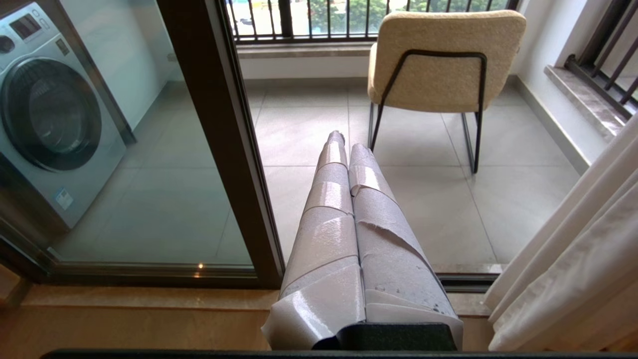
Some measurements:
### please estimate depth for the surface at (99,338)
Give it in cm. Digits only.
108.4

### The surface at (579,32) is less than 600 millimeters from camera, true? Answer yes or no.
No.

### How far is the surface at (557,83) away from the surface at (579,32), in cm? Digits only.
22.7

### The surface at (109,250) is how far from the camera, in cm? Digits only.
106.5

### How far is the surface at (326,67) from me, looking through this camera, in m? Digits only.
2.076

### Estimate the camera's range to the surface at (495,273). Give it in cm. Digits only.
112.6

